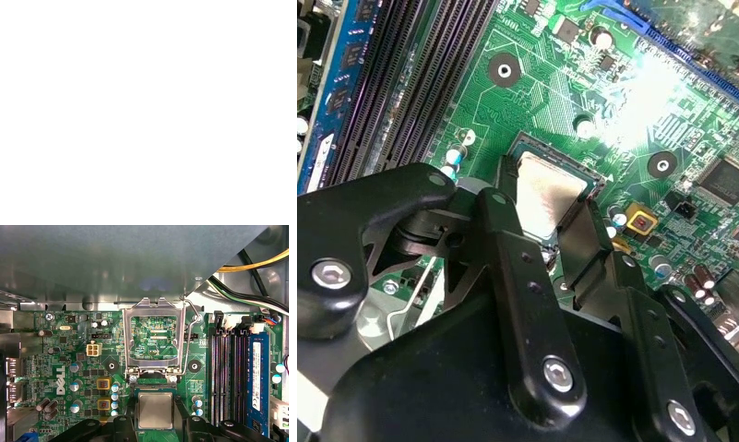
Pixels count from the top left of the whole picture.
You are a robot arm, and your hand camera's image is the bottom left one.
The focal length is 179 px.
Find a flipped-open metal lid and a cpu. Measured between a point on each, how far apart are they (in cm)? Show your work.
Flipped-open metal lid: at (129, 338), depth: about 14.8 cm
Cpu: at (154, 412), depth: about 15.5 cm
Difference across the image: about 6.8 cm
Depth difference = 15.5 - 14.8 = 0.7 cm
Total distance = sqrt(difference across the image^2 + depth difference^2) = sqrt(6.8^2 + 0.7^2) = 6.8 cm
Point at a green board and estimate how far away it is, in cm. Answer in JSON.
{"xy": [199, 388], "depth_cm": 16.2}
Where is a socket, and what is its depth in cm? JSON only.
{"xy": [153, 386], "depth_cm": 15.8}
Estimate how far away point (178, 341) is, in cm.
14.5
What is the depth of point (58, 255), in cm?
6.6
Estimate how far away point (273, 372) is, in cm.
15.4
